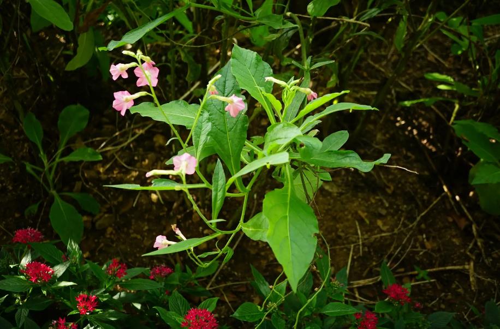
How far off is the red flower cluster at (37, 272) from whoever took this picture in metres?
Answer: 1.32
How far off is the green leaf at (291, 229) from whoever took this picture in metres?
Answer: 0.95
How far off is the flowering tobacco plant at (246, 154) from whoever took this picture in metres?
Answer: 1.13
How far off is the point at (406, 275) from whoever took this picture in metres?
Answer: 1.80
